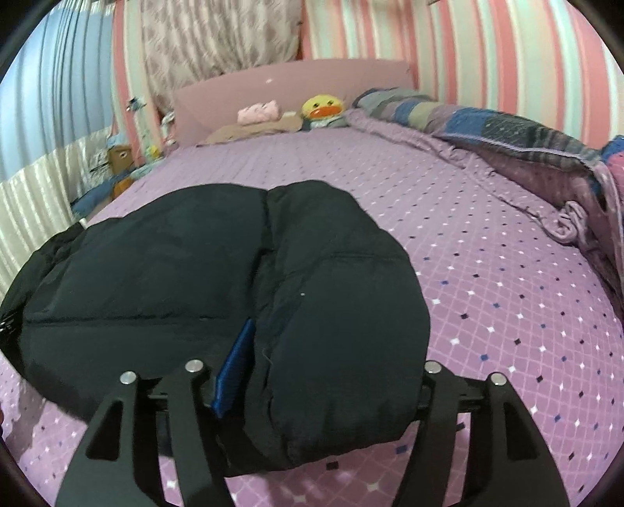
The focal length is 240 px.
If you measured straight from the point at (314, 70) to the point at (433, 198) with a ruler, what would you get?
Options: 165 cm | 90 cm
165 cm
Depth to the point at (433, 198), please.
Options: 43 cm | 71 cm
43 cm
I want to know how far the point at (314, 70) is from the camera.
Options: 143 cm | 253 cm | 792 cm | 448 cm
143 cm
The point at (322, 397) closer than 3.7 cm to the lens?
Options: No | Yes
No
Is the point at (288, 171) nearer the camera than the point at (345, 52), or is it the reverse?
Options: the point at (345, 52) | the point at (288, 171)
the point at (288, 171)
